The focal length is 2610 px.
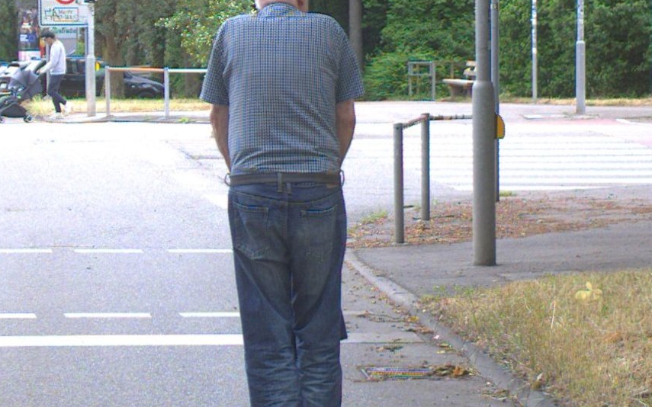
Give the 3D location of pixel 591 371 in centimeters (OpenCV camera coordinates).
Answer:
(116, 73, 1152)

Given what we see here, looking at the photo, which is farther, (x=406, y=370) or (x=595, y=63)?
(x=595, y=63)

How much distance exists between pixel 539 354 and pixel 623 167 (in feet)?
64.4

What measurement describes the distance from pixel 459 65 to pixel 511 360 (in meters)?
52.7

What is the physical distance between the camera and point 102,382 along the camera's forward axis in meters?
12.6

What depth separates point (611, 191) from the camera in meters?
28.0

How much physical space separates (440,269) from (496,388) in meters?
5.94

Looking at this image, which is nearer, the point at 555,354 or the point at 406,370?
the point at 555,354

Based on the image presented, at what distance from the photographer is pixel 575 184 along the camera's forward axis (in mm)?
29426

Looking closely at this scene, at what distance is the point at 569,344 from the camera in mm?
12257

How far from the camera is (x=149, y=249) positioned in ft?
67.8

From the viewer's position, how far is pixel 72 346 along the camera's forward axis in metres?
14.2

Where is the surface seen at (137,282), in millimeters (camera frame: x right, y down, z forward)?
(-1297, 543, 18020)

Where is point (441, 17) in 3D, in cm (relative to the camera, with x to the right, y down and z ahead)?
(295, -471, 6670)

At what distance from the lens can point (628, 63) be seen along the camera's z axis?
5057 cm

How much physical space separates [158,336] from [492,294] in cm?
256

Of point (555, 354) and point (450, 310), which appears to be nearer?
point (555, 354)

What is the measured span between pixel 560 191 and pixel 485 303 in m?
13.3

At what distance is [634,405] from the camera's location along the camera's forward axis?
34.6 ft

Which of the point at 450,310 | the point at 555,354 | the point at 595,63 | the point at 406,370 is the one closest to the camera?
the point at 555,354

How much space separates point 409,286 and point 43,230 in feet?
18.5

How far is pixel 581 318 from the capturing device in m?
13.1

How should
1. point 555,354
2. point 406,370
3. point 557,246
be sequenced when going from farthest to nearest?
point 557,246, point 406,370, point 555,354
